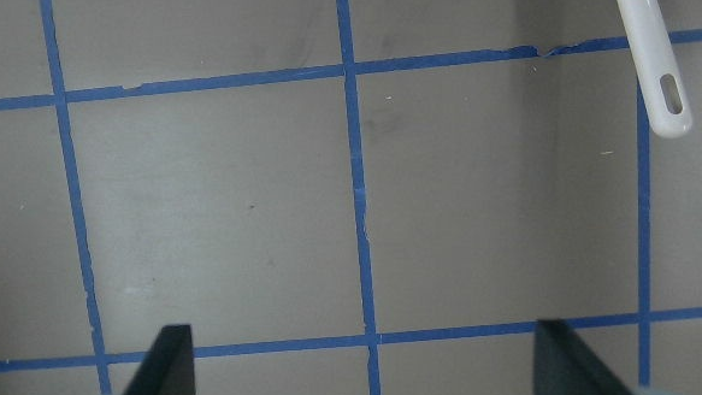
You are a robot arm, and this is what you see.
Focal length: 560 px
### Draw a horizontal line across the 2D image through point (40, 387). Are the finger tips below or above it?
above

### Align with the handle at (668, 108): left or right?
right

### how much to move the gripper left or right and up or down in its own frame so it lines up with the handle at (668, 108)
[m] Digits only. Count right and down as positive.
(0.222, -0.054)

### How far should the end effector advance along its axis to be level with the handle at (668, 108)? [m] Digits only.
0.218

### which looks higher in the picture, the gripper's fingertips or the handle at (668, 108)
the handle at (668, 108)

